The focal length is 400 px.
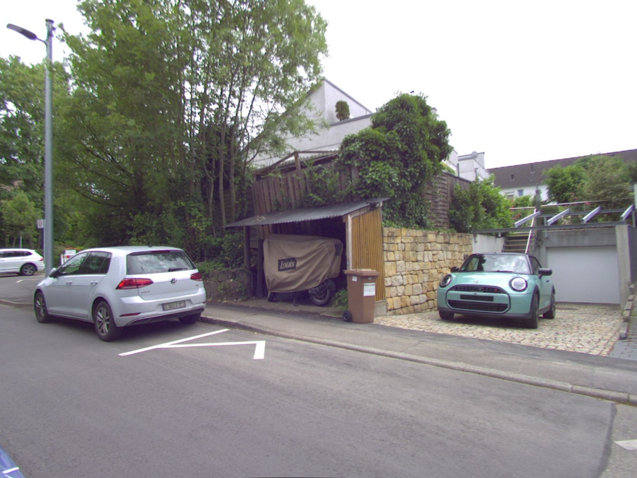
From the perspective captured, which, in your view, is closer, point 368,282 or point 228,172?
point 368,282

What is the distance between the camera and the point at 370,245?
8.01 metres

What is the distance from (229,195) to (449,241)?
654 cm

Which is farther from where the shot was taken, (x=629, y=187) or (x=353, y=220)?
(x=629, y=187)

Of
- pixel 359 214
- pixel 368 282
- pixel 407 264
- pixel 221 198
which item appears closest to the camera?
pixel 368 282

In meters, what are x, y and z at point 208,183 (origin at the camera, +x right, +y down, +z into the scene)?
(-3.52, -1.74, 12.49)

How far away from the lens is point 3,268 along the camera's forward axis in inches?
877

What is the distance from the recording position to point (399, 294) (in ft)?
28.9

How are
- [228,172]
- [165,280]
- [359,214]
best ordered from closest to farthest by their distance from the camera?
[165,280] → [359,214] → [228,172]

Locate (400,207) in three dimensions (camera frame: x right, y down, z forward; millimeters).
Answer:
(1964, -744, 9742)

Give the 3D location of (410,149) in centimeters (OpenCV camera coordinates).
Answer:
(219, -208, 969)

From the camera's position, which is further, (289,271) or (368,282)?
(289,271)

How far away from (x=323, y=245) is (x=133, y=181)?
9768 millimetres

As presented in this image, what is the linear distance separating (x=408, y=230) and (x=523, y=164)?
2137 inches

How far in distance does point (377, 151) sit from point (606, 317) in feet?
20.9

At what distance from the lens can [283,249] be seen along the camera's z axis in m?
8.59

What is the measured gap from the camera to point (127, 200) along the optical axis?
14420 millimetres

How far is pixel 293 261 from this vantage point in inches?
333

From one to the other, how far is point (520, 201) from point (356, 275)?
17078 millimetres

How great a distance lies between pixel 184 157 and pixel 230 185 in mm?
1666

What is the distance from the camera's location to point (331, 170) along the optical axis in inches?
373

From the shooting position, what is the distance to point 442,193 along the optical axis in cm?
1171

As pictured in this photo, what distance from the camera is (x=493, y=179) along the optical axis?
48.7 feet
